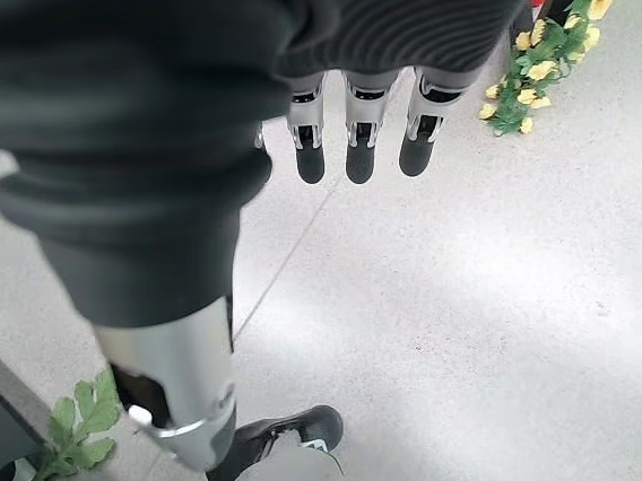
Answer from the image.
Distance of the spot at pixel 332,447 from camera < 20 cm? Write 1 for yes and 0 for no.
0
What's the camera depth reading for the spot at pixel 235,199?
6 cm
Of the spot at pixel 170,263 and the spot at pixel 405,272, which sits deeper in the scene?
The spot at pixel 405,272
